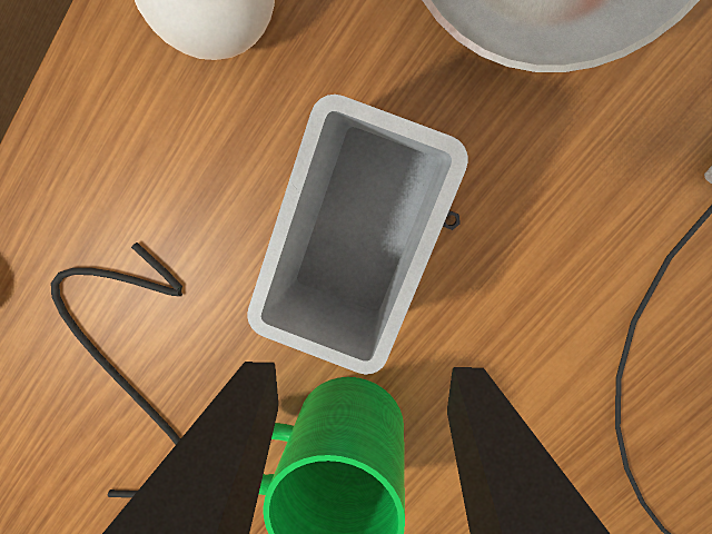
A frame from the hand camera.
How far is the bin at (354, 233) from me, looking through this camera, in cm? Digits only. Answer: 26.4
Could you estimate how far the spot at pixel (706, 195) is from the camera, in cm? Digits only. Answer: 24.3
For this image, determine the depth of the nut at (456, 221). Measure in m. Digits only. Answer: 0.254
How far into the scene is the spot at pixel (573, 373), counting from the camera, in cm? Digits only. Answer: 27.2
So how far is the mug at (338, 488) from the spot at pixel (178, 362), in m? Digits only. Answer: 0.133
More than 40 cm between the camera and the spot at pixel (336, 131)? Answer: No.
